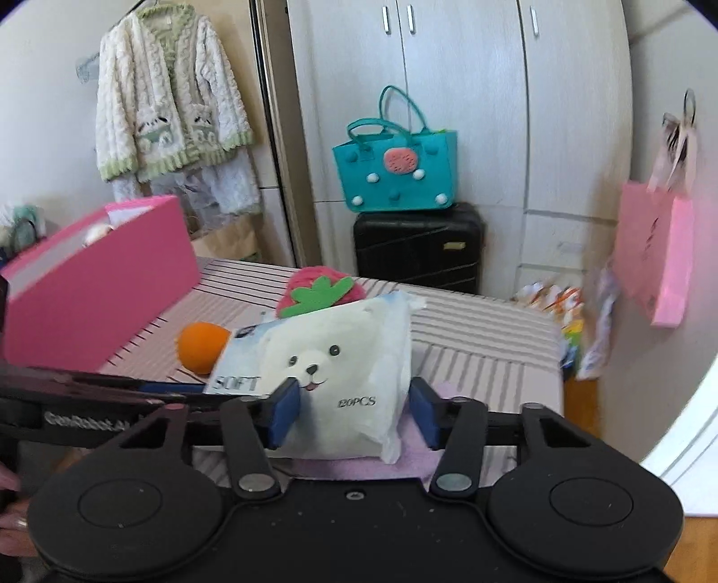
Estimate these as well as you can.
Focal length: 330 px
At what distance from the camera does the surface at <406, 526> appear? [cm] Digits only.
4.6

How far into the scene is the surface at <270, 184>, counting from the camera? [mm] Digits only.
1245

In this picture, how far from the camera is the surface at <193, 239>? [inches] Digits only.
44.5

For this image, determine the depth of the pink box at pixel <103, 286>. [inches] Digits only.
9.7

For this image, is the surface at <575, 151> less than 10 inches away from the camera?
no

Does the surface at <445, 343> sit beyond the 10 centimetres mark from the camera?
yes

